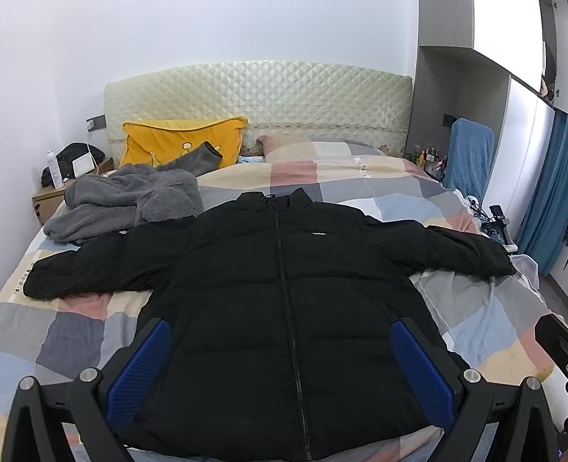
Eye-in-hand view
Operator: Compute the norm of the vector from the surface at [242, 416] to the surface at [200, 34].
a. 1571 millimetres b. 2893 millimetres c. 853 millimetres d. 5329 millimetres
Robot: a
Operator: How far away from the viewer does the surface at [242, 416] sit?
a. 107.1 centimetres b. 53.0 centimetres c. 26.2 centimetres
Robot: c
